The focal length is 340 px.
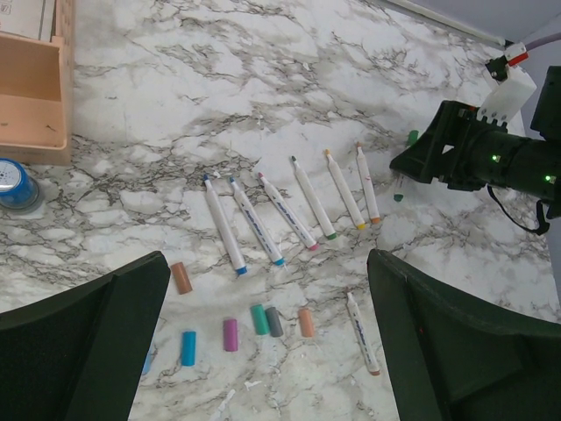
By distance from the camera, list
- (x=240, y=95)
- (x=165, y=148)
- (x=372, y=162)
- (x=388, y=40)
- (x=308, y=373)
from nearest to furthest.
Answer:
(x=165, y=148) < (x=308, y=373) < (x=240, y=95) < (x=372, y=162) < (x=388, y=40)

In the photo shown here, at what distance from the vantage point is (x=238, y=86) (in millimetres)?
409

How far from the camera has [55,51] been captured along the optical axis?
0.249 metres

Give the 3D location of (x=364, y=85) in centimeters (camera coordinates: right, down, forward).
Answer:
(11.9, -19.1, 50.4)

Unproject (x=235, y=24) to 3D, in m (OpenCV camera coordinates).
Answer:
(-0.060, -0.236, 0.423)

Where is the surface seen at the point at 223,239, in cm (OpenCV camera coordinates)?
(-6.4, 2.5, 36.6)

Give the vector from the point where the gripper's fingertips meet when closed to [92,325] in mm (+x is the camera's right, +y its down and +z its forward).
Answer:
(-43, 11, -60)

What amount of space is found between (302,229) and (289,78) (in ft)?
0.654

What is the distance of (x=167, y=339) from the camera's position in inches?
12.78

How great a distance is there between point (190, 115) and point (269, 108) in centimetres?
10.0

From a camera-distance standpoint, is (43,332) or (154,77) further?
(154,77)

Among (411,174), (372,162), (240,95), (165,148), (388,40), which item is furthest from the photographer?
(388,40)

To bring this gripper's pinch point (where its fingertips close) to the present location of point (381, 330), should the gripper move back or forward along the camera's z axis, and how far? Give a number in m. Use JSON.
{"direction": "back", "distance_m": 0.019}

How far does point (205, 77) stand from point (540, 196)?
0.378 m

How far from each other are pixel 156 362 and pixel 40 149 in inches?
8.22

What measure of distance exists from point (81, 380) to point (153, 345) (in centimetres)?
25.7

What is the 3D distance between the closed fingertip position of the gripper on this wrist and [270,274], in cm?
24.0

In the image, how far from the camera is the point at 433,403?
0.088 m

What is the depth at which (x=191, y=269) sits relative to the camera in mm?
346

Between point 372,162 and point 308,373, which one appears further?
point 372,162

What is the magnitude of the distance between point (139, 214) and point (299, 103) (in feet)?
0.797

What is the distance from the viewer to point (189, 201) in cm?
35.8

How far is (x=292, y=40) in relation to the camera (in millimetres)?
460

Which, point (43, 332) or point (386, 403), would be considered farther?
point (386, 403)

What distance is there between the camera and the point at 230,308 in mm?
357

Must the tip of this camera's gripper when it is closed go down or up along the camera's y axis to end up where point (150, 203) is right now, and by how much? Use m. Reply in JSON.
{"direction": "up", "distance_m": 0.030}

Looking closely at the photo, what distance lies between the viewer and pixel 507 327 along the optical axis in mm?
66
